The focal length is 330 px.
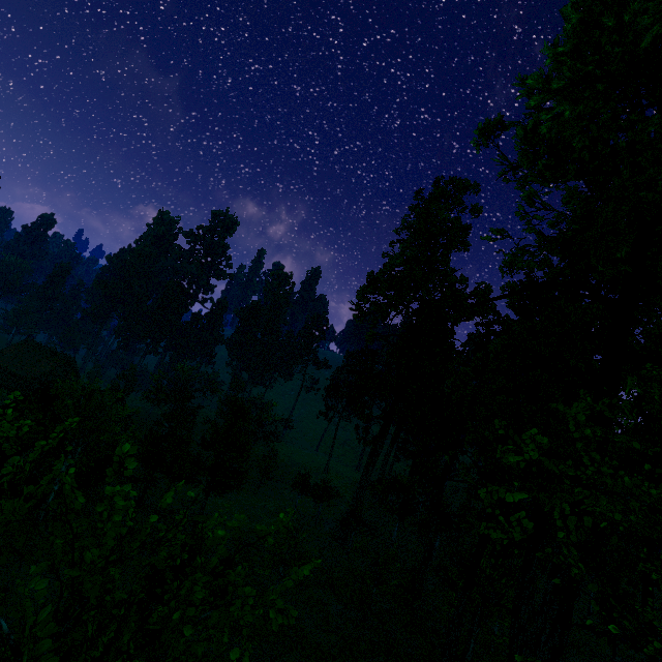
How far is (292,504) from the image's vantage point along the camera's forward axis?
44469 millimetres

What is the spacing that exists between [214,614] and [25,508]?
2.71 metres

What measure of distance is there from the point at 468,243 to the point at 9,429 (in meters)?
58.5

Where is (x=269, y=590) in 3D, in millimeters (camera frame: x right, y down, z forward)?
(-900, 3789, 4840)

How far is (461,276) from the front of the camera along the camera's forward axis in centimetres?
4300

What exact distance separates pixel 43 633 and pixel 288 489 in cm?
5531

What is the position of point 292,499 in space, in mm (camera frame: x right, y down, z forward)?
(-5614, 24327, 47906)

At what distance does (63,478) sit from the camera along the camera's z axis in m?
3.73

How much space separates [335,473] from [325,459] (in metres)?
8.94

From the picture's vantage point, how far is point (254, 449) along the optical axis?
6253 centimetres

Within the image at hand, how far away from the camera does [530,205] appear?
11.5 metres

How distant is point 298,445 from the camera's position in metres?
73.1

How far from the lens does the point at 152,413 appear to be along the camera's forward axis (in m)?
69.7

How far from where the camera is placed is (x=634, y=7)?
6383 millimetres

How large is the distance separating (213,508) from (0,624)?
38806mm

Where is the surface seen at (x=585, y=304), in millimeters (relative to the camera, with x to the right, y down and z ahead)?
(14660, -1517, 19031)

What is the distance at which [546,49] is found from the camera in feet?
26.1
